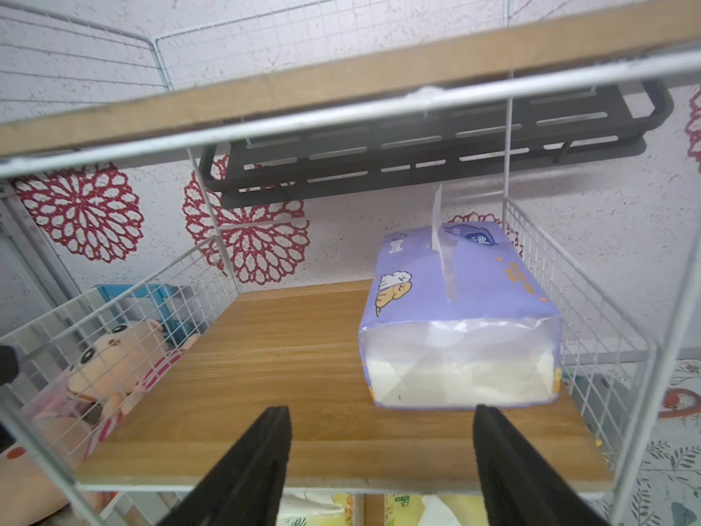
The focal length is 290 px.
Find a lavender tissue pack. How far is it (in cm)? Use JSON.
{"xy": [458, 333], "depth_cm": 14.7}
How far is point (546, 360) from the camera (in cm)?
14.7
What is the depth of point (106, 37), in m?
0.383
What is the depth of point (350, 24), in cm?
36.2
